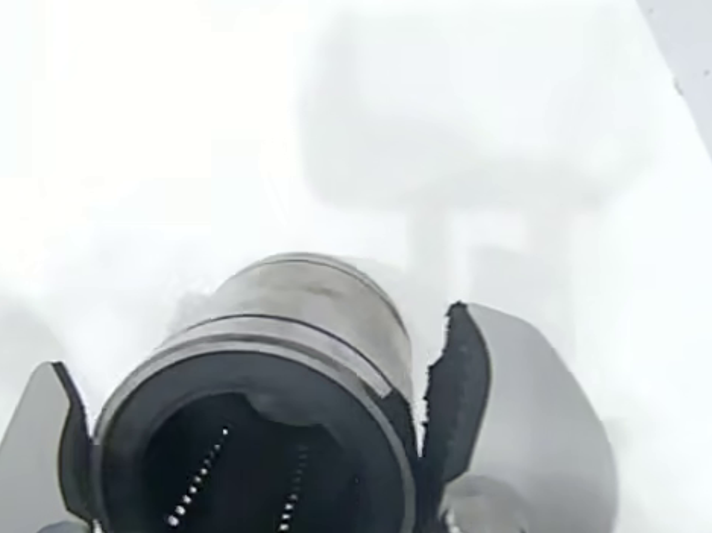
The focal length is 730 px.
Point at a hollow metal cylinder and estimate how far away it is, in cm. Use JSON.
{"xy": [257, 454], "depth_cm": 12.0}
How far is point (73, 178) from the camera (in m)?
0.165
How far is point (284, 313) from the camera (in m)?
0.109
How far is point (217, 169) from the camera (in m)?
0.159
